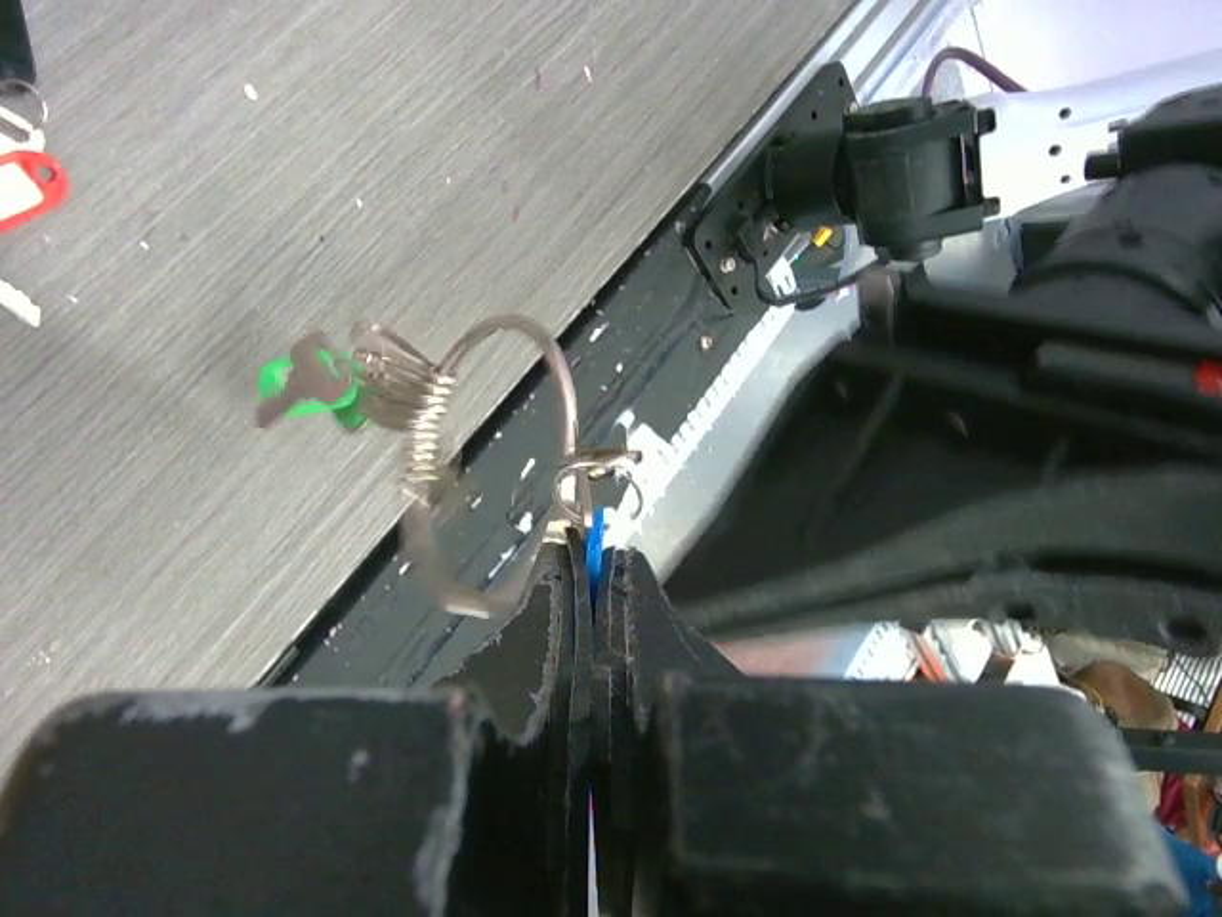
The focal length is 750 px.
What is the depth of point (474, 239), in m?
0.399
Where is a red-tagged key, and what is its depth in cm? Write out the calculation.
Position in the image: (31, 176)
Edge pixels: (34, 151), (34, 216)
Apparent size = 216 - 151 = 65 px
Actual size ≈ 2.3 cm
Depth = focal length × actual size / apparent size = 750 × 2.3 / 65 = 26.5 cm
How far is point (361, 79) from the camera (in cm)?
34.7
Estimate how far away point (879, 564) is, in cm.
15.9
